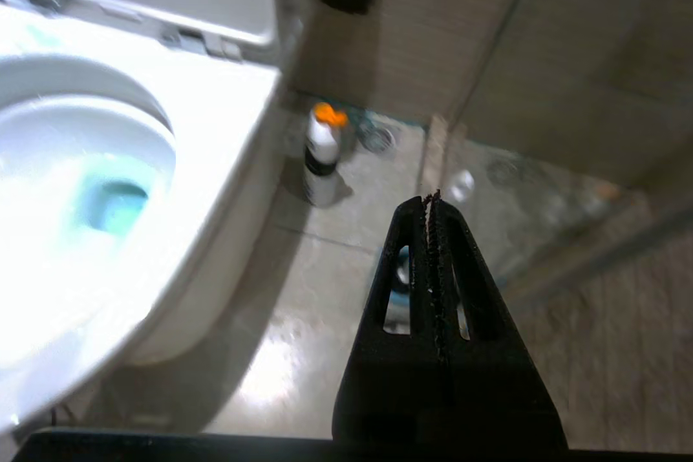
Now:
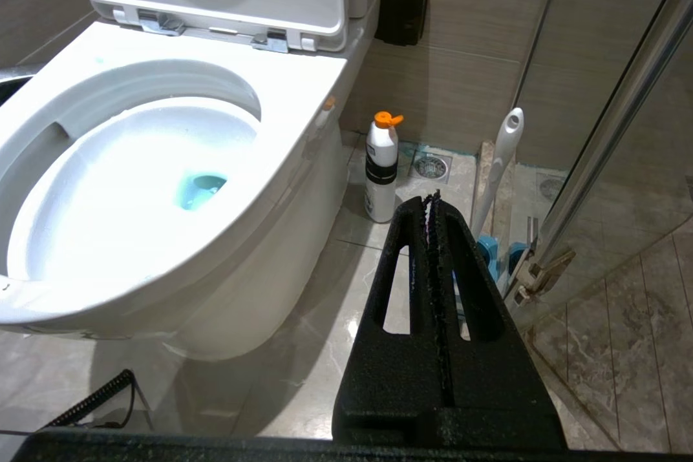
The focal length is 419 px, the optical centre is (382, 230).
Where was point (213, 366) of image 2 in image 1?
[142, 371]
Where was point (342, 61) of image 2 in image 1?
[275, 70]
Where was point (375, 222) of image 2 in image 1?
[314, 206]
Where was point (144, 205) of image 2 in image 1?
[40, 226]
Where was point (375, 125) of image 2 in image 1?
[315, 120]
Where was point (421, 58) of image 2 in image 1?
[370, 25]
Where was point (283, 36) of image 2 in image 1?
[199, 37]
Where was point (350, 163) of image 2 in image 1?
[287, 130]
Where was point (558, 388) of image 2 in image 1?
hidden
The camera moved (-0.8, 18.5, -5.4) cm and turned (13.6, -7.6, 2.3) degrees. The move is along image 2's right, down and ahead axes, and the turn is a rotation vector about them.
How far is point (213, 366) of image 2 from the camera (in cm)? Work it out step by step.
In image 1: (142, 371)
Lens distortion: small
With the camera's turn undone = (142, 371) rotated by (-13.6, 7.6, -2.3) degrees = (196, 489)
Disparity in y = 489 − 366 = 123 px
Pixels from centre = 489 − 230 = 259 px
Depth = (focal length × move down − pixels from centre × move ahead) / disparity = (419 × 18.5 − 259 × (-5.4)) / 123 = (7751.5 − (-1398.6)) / 123 = 9150.1 / 123 = 74.4 cm
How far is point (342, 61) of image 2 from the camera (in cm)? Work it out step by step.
In image 1: (275, 70)
Lens distortion: small
With the camera's turn undone = (275, 70) rotated by (-13.6, 7.6, -2.3) degrees = (333, 182)
Disparity in y = 182 − 61 = 121 px
Pixels from centre = 182 − 230 = -48 px
Depth = (focal length × move down − pixels from centre × move ahead) / disparity = (419 × 18.5 − (-48) × (-5.4)) / 121 = (7751.5 − 259.2) / 121 = 7492.3 / 121 = 61.9 cm
